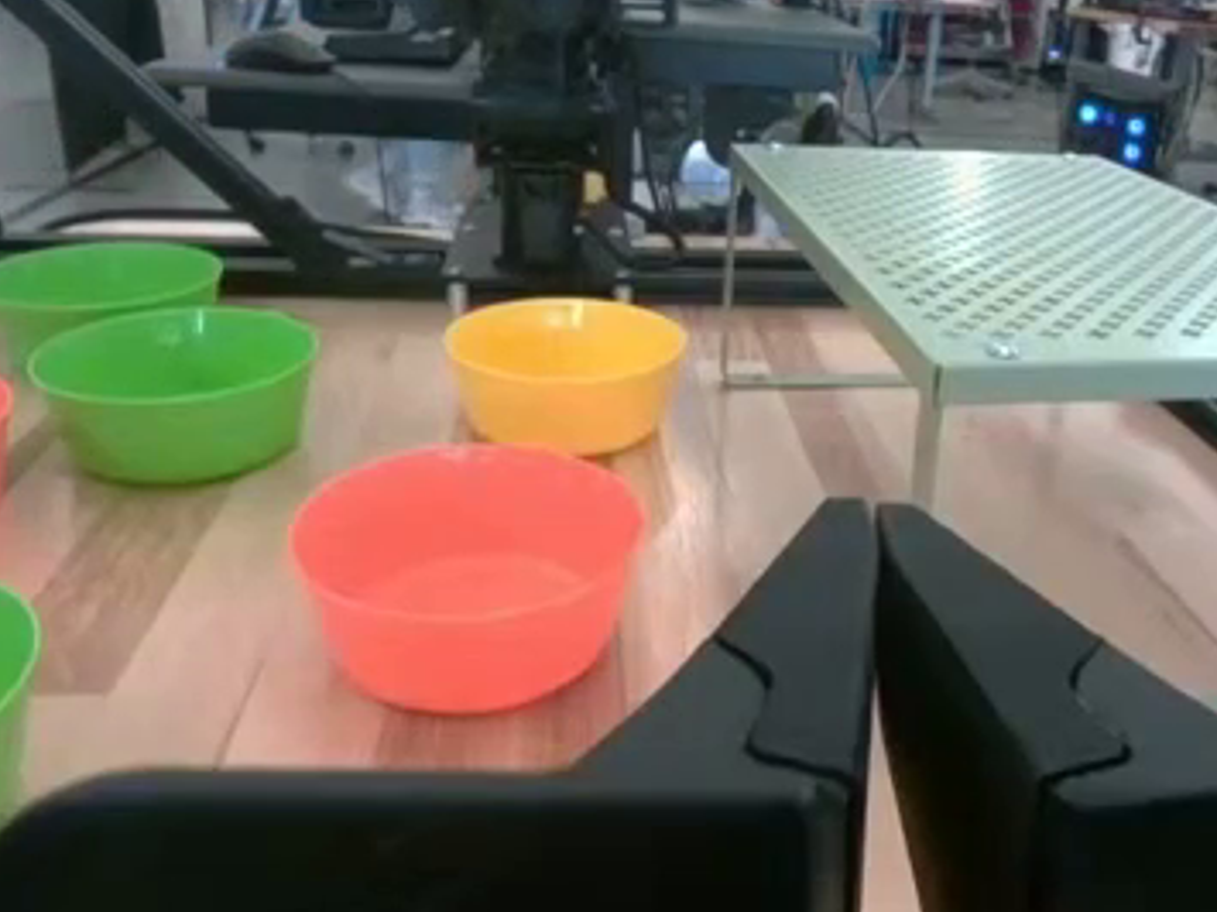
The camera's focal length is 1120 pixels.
How wide does the hand have to open to take the red bowl?
A) 22.1 centimeters
B) 44.3 centimeters
C) 88.8 centimeters
D) 11.0 centimeters
D)

